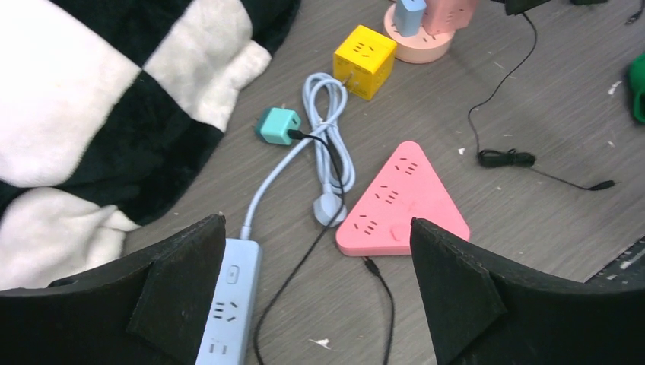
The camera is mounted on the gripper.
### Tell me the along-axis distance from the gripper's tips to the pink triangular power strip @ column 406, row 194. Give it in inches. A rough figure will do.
Approx. 5 in.

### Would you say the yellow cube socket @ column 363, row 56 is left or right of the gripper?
It's right for the yellow cube socket @ column 363, row 56.

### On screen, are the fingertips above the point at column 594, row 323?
Yes.

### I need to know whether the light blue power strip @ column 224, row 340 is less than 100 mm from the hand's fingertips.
no

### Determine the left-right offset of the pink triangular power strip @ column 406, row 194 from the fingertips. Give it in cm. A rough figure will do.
From here, 9 cm right.

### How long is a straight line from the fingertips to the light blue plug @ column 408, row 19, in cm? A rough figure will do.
My estimate: 38 cm.

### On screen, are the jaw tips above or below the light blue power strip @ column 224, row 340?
The jaw tips appear above the light blue power strip @ column 224, row 340 in the shot.

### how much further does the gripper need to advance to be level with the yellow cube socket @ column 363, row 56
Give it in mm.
It's 295 mm.

